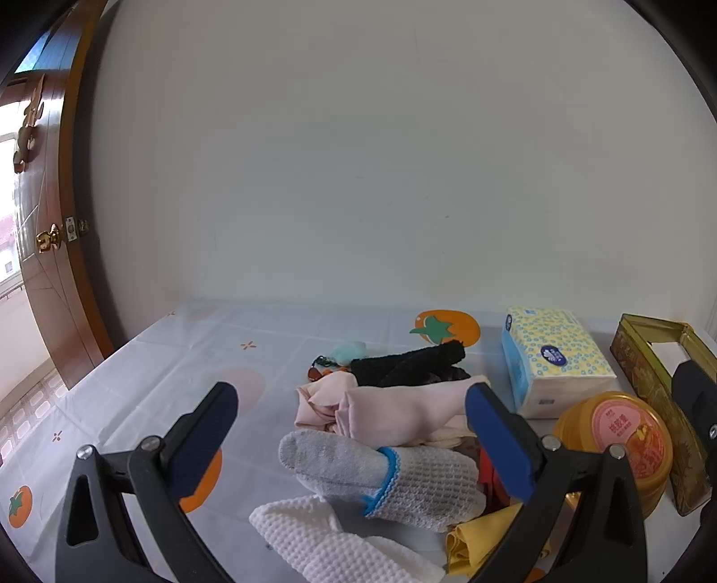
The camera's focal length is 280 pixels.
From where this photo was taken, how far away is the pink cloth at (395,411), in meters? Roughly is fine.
0.15 metres, roughly.

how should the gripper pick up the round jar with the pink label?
Grip it around its sides with light, even pressure and keep it upright.

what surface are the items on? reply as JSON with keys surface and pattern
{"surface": "table with a white tablecloth", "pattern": "oranges"}

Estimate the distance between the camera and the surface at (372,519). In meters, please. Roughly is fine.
Somewhere near 0.13 metres.

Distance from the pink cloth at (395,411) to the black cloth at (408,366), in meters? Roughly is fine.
Estimated: 0.07 metres.

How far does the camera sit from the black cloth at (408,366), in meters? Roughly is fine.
Looks like 0.21 metres.

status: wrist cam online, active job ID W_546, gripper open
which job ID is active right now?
W_546

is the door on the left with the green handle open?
It's open, but the handle is gold.

